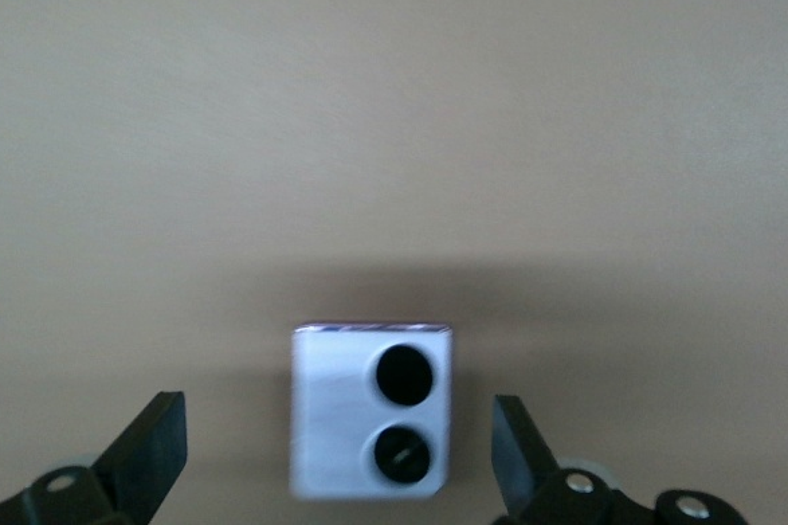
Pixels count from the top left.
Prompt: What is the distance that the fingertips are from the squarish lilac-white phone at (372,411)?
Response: approximately 8.1 centimeters

